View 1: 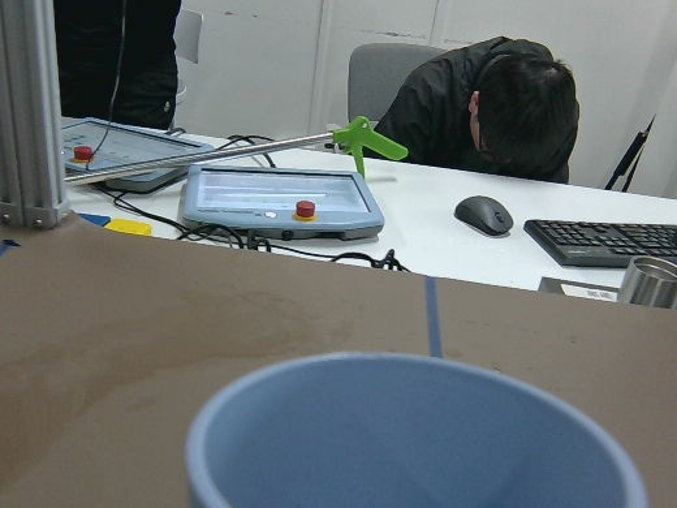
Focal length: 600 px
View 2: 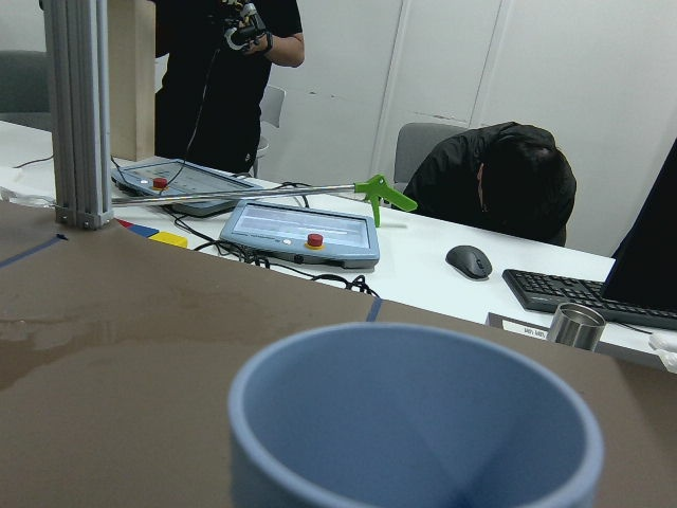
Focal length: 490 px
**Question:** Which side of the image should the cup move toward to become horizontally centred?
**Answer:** Left.

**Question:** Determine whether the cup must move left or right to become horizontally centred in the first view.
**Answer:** Left.

